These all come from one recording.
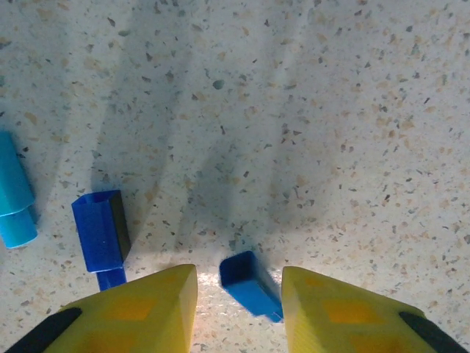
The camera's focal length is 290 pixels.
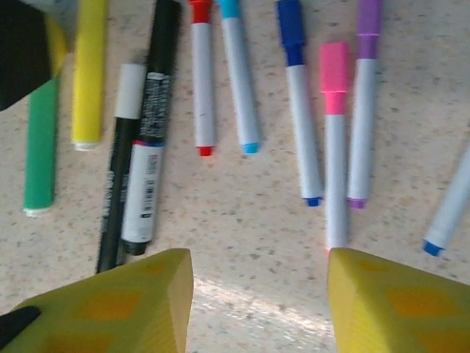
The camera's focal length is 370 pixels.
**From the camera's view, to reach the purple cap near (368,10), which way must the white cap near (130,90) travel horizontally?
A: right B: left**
A: right

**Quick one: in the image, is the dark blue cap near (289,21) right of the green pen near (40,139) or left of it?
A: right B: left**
A: right

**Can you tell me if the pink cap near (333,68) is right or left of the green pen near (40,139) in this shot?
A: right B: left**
A: right

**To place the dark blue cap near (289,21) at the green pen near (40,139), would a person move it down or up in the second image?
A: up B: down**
B: down

